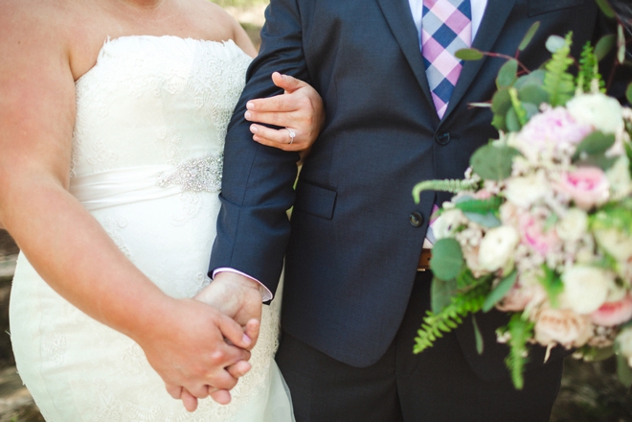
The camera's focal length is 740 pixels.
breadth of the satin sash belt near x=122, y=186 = 5.4 centimetres
